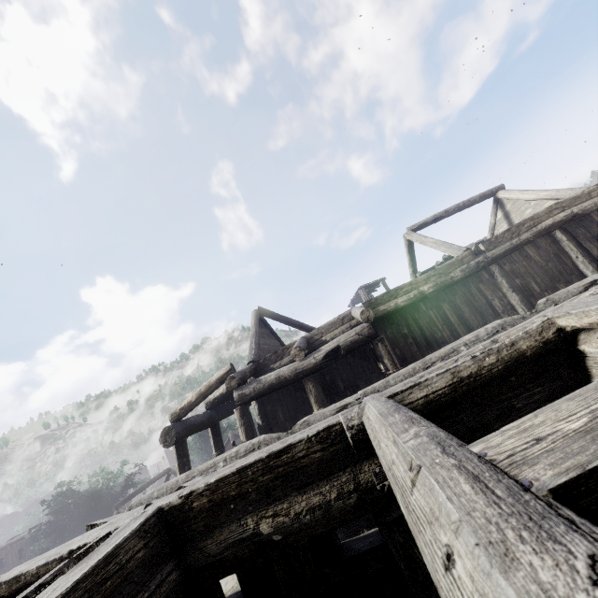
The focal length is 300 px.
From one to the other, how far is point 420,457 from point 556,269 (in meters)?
12.0

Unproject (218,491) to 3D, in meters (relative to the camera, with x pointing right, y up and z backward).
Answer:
(-0.78, -1.87, -2.89)

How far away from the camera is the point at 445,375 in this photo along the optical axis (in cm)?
277

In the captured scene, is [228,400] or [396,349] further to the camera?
[228,400]

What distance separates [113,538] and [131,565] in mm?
325

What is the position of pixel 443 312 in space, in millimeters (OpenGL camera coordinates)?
(4987, -468, -10328)

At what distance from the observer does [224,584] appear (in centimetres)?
923

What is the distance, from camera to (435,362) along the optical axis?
4.81 m

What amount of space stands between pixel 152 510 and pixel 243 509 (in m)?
0.89

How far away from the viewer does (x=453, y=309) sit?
10.3m

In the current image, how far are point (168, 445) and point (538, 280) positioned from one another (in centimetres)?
1277

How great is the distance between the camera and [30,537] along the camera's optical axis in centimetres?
3091

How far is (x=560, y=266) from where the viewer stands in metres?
9.90

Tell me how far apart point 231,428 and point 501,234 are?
143 feet

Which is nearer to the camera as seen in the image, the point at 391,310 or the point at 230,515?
the point at 230,515

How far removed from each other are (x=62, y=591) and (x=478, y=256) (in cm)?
1211

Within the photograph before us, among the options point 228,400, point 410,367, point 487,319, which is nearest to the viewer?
point 410,367

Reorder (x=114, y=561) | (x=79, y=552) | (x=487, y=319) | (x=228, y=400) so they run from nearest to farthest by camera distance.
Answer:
(x=114, y=561) → (x=79, y=552) → (x=487, y=319) → (x=228, y=400)

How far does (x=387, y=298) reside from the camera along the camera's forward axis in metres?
10.8

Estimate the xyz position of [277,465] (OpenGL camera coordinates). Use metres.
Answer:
(-0.20, -1.59, -2.86)

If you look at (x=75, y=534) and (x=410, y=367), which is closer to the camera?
(x=410, y=367)

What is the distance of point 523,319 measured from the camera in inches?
188

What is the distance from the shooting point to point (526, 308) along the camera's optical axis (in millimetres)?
9672
